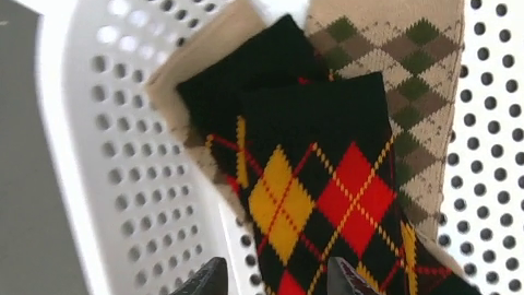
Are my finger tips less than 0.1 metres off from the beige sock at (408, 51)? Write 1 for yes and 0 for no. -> 0
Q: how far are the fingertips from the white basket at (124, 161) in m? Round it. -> 0.08
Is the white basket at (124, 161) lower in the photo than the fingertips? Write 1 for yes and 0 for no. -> 0
